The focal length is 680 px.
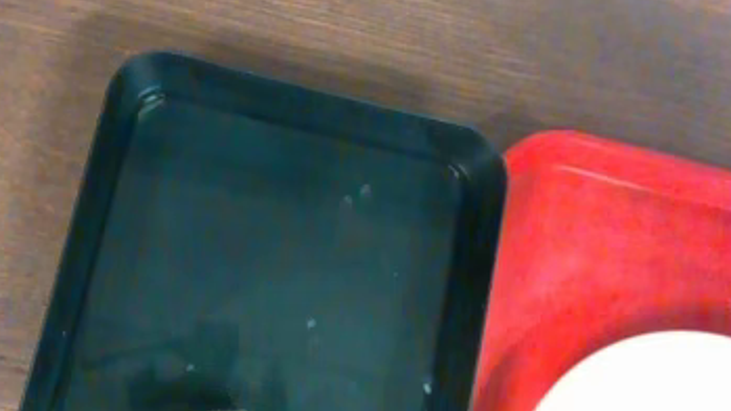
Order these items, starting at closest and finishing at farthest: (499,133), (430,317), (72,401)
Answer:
1. (72,401)
2. (430,317)
3. (499,133)

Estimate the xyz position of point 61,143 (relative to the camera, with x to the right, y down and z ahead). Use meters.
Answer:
(-0.152, -0.031, 0.324)

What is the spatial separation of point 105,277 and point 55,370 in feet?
0.157

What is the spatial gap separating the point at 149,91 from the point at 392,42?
0.134 m

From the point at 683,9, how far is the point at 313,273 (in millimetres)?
269

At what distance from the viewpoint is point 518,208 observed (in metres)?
0.370

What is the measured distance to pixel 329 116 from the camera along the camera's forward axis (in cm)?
33.7

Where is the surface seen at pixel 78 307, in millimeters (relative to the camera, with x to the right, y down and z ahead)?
(-135, 48, 304)

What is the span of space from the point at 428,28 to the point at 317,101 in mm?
93

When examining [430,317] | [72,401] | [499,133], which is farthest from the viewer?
[499,133]

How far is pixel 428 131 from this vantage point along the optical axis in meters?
0.335

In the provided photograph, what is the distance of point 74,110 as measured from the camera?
32.9 cm

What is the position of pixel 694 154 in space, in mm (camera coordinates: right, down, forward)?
(180, -28, 403)

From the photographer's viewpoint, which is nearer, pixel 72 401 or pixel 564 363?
pixel 72 401

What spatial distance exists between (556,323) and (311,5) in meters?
0.211

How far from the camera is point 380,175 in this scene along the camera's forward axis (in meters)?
0.353

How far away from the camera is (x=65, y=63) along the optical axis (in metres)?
0.333

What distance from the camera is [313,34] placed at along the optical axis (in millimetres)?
367

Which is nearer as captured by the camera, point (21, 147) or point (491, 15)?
point (21, 147)

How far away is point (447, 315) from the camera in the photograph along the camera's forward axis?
1.127 ft

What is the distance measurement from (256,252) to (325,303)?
0.042 m

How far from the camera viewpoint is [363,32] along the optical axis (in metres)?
0.374

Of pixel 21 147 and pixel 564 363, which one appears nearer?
pixel 21 147
